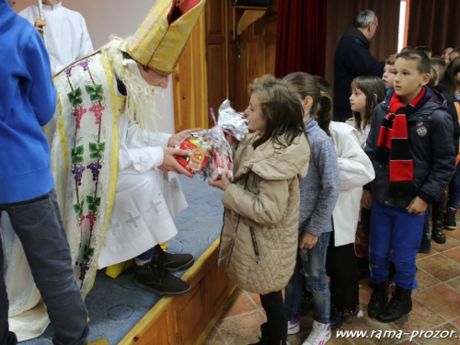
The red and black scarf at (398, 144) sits 3.26 m from the camera.
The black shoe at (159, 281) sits 3.02 m from the camera.
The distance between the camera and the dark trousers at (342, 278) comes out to 3.28 m.
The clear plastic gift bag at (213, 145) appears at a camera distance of 2.88 m.
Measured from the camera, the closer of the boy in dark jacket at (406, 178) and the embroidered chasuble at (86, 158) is the embroidered chasuble.
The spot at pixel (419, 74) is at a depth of 3.24 m.
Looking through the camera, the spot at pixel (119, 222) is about 2.90 m away.
